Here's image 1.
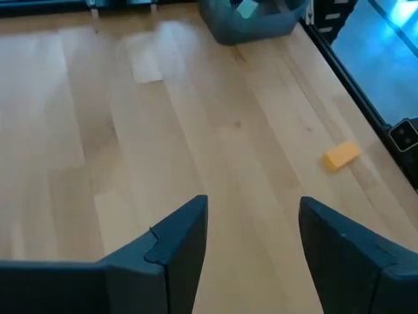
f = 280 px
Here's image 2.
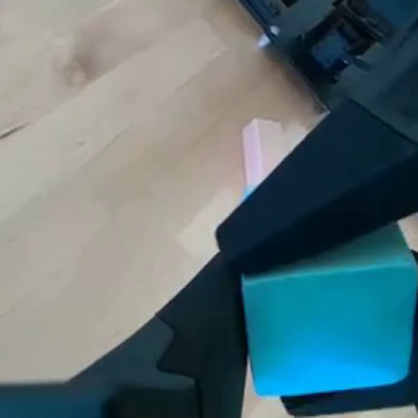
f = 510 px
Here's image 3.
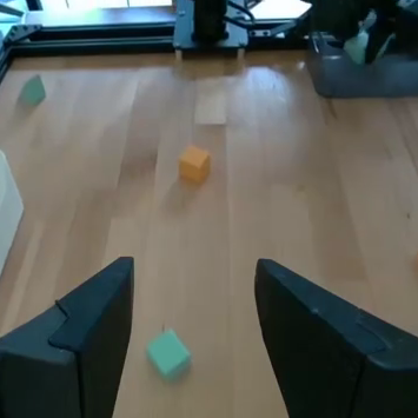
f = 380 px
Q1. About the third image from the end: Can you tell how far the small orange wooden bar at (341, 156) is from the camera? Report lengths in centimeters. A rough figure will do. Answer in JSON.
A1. {"answer_cm": 45}

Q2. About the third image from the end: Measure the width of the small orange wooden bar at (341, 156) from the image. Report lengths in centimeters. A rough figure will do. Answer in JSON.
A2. {"answer_cm": 3}

